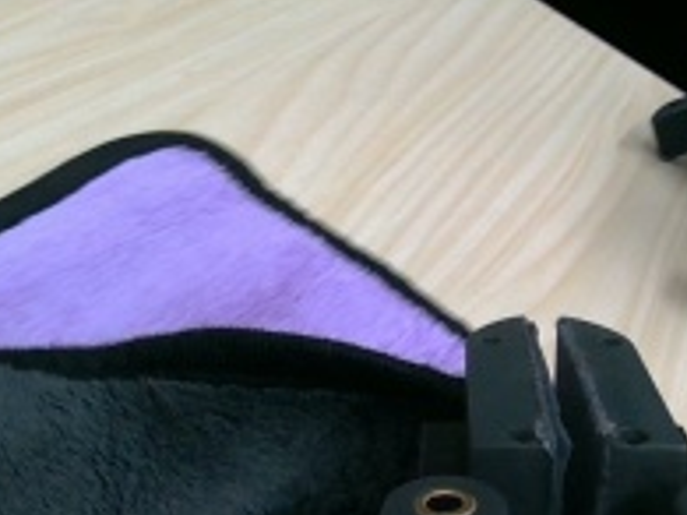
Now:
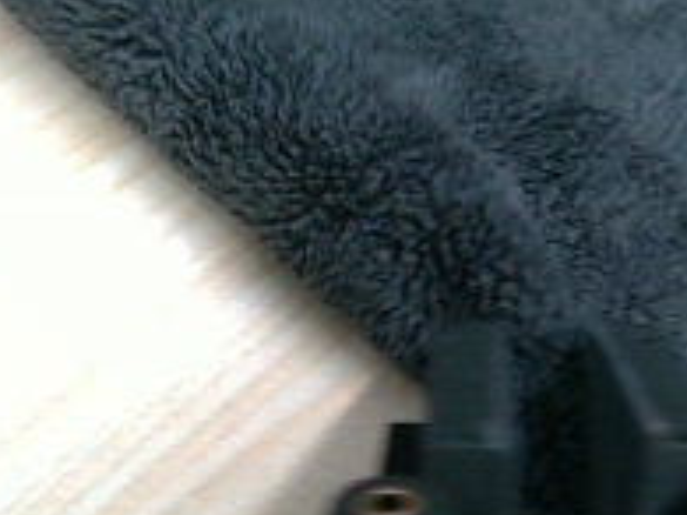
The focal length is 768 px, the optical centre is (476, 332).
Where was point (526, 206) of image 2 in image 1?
out of view
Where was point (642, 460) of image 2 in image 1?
on the gripper
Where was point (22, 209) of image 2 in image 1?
out of view
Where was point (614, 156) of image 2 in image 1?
out of view
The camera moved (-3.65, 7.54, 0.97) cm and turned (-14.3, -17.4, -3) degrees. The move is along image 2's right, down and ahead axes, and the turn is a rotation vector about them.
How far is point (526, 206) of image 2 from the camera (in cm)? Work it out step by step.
In image 1: out of view, so can't triangulate
Depth ≈ 10.6 cm
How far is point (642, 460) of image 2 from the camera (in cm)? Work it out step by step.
In image 1: it moves with the camera, so can't triangulate
Depth ≈ 7.5 cm
